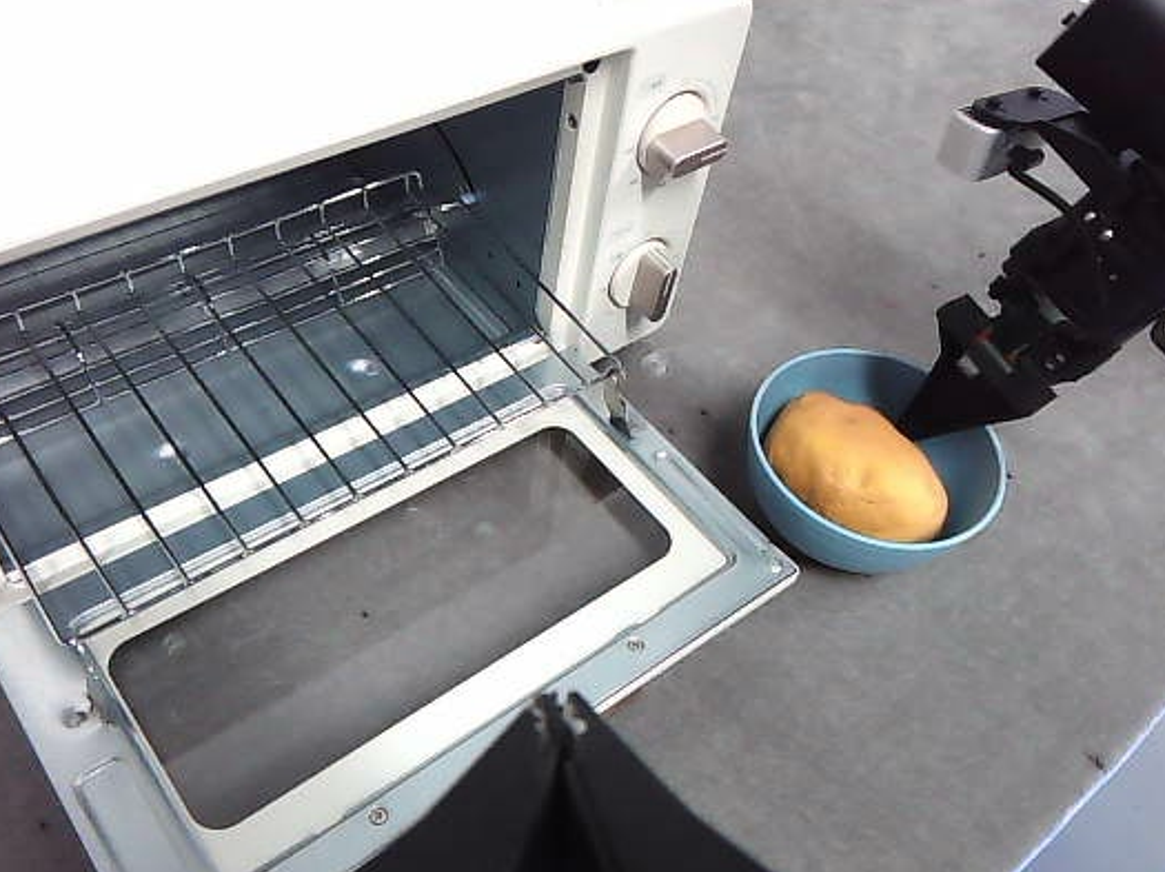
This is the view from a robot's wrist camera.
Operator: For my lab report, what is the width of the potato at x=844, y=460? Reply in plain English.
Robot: That'd be about 5 centimeters.
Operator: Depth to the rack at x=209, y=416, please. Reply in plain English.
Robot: Depth: 48 centimeters.
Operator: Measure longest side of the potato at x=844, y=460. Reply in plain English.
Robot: Approximately 9 centimeters.
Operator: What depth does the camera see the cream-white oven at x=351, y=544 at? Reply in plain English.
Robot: 48 centimeters or so.
